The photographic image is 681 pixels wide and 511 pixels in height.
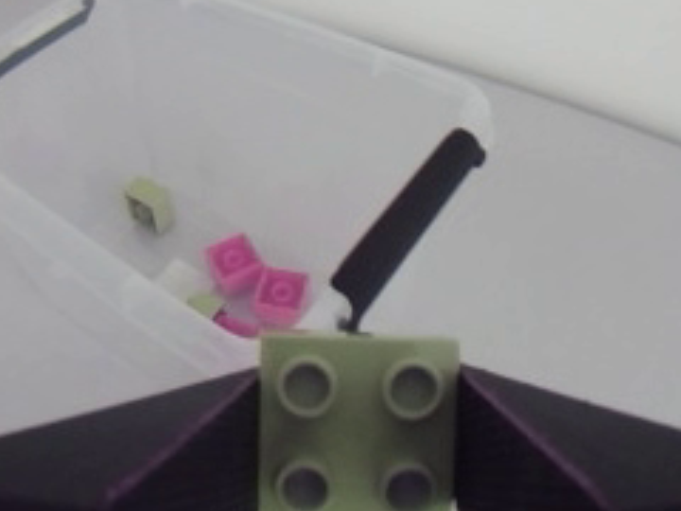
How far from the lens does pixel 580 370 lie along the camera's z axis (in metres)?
0.410

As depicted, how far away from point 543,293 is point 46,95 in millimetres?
373

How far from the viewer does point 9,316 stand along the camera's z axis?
1.402 ft

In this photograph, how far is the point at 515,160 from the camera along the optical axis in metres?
0.541

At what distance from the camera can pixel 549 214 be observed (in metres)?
0.501

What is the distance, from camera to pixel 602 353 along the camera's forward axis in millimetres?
417

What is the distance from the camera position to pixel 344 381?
0.100 m

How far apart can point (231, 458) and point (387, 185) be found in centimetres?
30.7

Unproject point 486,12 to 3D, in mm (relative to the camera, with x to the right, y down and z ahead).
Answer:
(140, -232, 577)

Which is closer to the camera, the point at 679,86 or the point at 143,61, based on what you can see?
the point at 143,61

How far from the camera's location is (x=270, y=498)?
10.0 centimetres

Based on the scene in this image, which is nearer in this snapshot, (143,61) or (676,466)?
(676,466)

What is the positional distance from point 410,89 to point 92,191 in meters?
0.268

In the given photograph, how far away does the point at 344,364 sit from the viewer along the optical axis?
0.100 meters

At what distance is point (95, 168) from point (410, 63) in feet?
0.853

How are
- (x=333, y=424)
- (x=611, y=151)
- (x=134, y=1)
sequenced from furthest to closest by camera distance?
(x=611, y=151) > (x=134, y=1) > (x=333, y=424)

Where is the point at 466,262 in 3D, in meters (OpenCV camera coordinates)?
(0.092, 0.006, 0.469)

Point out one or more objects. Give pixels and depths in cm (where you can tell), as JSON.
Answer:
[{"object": "olive-green brick", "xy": [361, 430], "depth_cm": 10.0}, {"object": "container", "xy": [24, 185]}]
